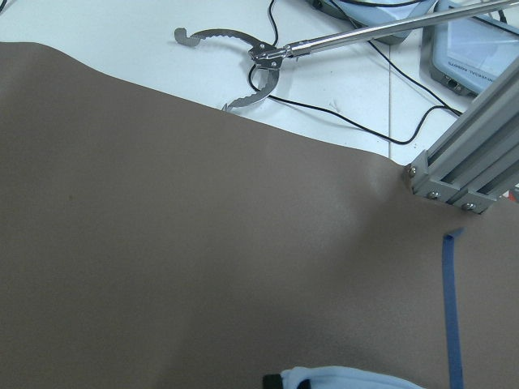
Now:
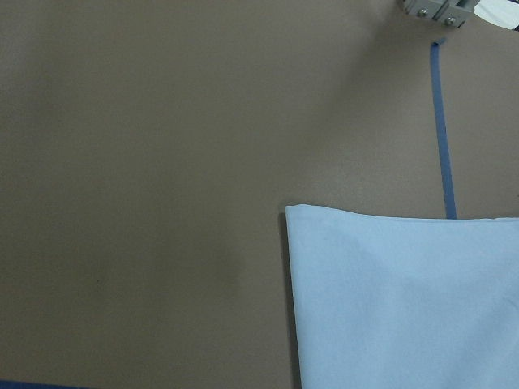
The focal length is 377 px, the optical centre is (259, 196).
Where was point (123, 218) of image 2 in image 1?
out of view
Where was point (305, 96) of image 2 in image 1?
[265, 310]
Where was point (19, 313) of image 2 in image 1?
out of view
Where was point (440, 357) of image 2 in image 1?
out of view
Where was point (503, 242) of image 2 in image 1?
out of view
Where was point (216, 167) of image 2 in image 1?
out of view
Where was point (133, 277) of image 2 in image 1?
out of view
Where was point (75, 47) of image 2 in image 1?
out of view
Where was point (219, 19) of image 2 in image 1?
[170, 192]
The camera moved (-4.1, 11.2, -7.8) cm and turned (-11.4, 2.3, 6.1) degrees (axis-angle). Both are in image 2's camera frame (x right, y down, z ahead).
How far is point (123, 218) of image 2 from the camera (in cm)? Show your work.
In image 1: out of view, so can't triangulate
Depth by eye ≈ 25.9 cm
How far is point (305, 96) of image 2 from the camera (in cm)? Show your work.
In image 1: (265, 310)
Lens distortion: small
Without the rotation = (265, 310) rotated by (11.4, -2.3, -6.1) degrees = (258, 231)
Parallax in y = 231 - 96 = 135 px
Pixels from centre = 231 - 196 = 35 px
Depth = (focal length × move down - pixels from centre × move ahead) / parallax = (377 × 11.2 - 35 × (-7.8)) / 135 = (4222.4 - (-273)) / 135 = 4495.4 / 135 = 33.3 cm
